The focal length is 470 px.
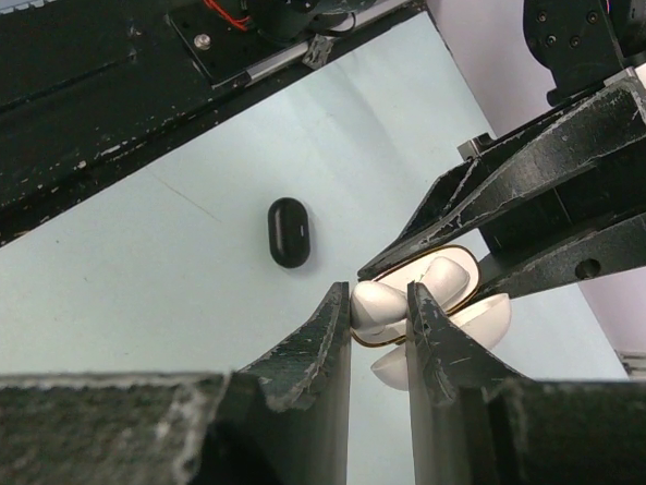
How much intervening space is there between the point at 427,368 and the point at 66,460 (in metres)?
0.06

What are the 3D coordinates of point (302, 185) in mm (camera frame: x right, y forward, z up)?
(-20, 482, 58)

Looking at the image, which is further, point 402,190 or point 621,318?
point 621,318

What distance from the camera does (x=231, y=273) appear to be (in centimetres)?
43.2

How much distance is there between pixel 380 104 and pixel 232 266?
0.877 feet

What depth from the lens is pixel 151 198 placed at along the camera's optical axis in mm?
409

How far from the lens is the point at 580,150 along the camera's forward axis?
161 millimetres

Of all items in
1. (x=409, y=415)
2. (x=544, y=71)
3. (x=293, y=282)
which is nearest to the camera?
(x=409, y=415)

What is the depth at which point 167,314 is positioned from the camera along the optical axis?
400 mm

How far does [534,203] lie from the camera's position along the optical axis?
19.9 centimetres

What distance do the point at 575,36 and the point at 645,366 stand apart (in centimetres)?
75.6

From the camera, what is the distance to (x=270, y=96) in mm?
481

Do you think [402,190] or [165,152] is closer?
[165,152]

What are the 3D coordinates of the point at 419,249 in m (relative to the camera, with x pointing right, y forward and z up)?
(0.038, 0.181, -0.003)

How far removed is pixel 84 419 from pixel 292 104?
483mm

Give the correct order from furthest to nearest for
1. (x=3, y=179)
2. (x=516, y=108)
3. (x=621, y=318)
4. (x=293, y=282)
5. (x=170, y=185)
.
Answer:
(x=621, y=318) > (x=516, y=108) > (x=293, y=282) > (x=170, y=185) > (x=3, y=179)

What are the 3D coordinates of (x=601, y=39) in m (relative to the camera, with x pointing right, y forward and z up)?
(0.136, 0.211, 0.099)

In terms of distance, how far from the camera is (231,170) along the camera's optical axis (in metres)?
0.45

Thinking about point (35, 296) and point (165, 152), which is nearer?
point (35, 296)

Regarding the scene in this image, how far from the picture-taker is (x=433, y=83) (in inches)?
23.87

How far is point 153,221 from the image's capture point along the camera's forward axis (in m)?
0.41

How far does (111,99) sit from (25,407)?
41.5cm

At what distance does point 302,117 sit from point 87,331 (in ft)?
0.92
